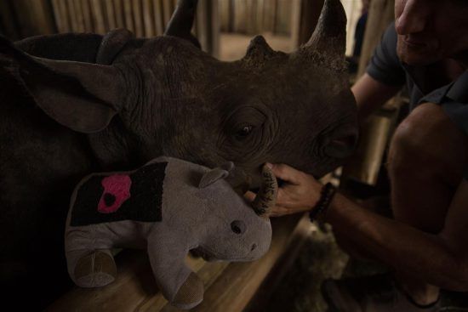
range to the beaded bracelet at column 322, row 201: 70.4 cm
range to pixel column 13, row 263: 61.2 cm
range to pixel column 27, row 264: 61.9 cm
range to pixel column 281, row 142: 59.9 cm
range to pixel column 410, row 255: 67.7 cm
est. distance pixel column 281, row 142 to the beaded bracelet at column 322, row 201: 15.5 cm
